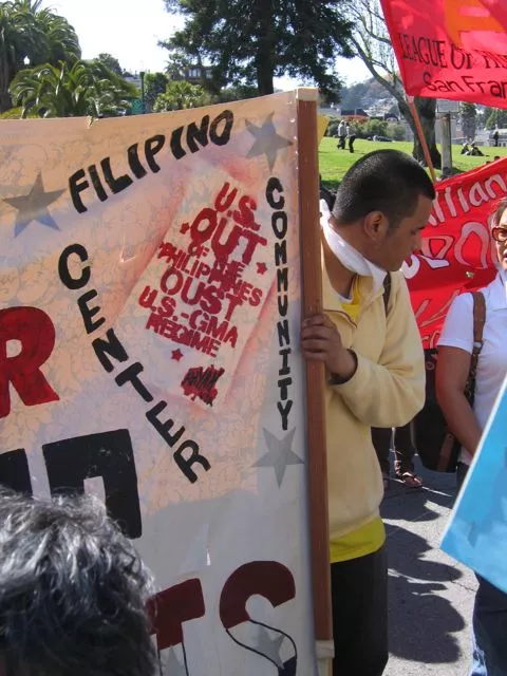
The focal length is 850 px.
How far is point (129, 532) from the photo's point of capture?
175 centimetres

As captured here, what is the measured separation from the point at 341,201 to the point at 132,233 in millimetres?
616

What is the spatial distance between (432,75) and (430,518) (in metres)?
2.18

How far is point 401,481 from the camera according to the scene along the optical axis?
15.8ft

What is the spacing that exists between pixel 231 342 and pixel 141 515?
1.37 ft

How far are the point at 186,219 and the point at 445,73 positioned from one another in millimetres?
2157

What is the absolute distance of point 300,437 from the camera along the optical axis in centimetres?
194

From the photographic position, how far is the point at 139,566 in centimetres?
96

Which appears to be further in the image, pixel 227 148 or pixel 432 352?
pixel 432 352

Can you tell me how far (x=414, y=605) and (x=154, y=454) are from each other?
6.86ft

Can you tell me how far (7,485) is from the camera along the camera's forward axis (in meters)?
1.64

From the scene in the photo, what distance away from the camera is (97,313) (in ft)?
5.63

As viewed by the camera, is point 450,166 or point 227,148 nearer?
point 227,148

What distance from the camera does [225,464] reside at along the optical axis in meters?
1.86

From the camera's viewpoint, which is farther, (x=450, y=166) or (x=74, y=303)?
(x=450, y=166)

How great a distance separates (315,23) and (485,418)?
33921 millimetres

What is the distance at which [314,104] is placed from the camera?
73.5 inches

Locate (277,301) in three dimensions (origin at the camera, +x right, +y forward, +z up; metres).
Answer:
(0.05, 1.90, 0.08)

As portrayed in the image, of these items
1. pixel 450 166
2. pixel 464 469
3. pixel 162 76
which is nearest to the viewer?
pixel 464 469

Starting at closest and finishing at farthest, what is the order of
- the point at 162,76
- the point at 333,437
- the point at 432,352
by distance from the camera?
the point at 333,437
the point at 432,352
the point at 162,76

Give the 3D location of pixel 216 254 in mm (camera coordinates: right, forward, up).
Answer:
(-81, 1837, 182)

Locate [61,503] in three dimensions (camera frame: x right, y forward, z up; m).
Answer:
(-0.23, 1.02, -0.20)

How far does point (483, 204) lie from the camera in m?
3.74
